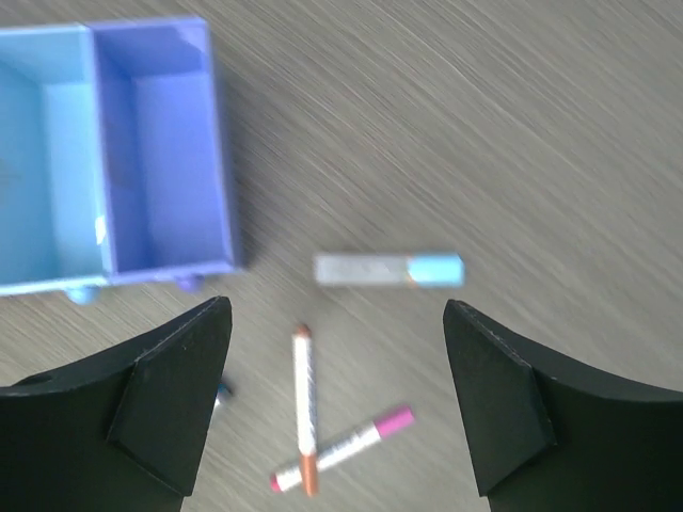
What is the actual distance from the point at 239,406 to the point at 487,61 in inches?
13.89

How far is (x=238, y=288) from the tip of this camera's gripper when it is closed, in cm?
20.2

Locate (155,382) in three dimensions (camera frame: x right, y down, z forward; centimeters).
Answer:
(-4.1, 2.8, 9.1)

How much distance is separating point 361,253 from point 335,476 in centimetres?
17.9

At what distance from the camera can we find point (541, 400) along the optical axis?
77 mm

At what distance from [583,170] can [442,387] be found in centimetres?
22.0

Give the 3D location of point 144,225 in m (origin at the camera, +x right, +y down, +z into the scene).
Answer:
(-0.154, -0.023, 0.323)

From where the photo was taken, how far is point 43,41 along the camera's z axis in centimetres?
27.4

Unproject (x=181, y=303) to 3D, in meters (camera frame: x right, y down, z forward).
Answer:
(-0.128, 0.038, 0.331)

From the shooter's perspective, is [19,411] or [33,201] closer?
[19,411]

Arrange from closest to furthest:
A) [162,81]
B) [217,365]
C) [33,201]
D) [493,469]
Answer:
[493,469] → [217,365] → [33,201] → [162,81]

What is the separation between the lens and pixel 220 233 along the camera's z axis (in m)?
0.334

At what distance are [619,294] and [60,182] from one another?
46.9 centimetres

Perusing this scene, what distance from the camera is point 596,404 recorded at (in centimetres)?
6.0

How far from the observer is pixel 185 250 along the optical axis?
0.332 m

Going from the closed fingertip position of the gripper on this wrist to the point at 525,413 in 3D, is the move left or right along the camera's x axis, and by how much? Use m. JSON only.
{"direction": "right", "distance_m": 0.039}

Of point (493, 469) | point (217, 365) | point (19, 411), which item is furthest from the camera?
point (217, 365)

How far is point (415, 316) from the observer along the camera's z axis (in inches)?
13.42

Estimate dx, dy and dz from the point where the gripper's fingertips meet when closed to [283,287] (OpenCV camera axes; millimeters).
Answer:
(-45, 8, 187)

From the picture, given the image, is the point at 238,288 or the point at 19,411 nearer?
the point at 19,411

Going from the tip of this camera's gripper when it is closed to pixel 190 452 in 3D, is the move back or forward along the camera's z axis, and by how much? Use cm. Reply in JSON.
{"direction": "back", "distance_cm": 3.7}

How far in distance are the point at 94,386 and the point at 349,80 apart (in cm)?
32.7

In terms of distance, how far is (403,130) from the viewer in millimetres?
347

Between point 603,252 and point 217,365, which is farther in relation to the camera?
point 603,252

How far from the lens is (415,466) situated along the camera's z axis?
335mm

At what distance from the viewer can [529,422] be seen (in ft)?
0.266

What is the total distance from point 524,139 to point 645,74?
0.126 metres
